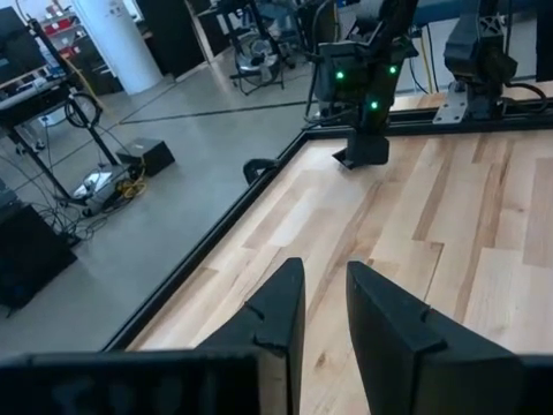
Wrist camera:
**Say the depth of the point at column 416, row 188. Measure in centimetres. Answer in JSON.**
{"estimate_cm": 57.1}

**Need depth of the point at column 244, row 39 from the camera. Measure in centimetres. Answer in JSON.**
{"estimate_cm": 484.2}

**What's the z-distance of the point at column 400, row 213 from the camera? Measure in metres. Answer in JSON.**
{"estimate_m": 0.538}

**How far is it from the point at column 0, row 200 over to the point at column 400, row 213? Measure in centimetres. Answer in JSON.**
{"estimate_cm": 279.7}

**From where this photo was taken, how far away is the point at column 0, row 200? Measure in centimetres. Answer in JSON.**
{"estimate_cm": 250.7}

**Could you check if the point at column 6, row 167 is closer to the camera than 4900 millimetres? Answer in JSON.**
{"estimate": true}

